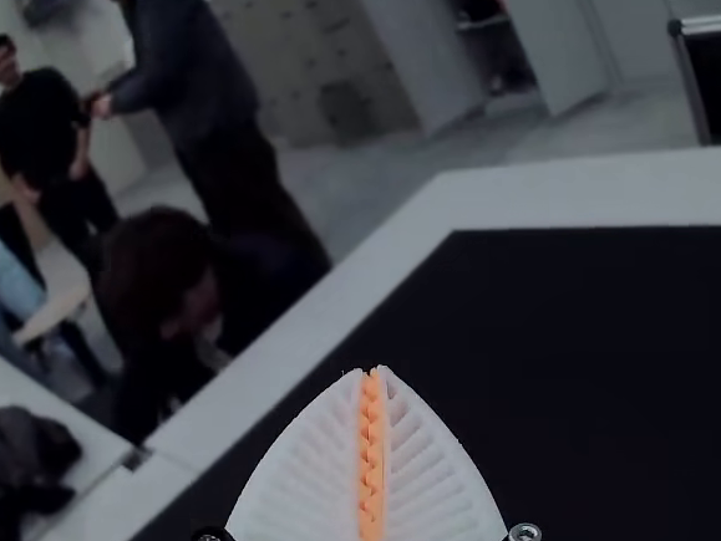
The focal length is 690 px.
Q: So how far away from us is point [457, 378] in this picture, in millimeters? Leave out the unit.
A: 738
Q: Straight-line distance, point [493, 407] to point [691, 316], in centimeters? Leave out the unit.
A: 22.9
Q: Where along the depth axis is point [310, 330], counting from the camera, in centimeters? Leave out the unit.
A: 103.0
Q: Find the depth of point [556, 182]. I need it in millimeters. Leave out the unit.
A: 1094
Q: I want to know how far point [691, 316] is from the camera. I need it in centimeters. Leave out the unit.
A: 63.1
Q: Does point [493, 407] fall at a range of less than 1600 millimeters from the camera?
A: Yes
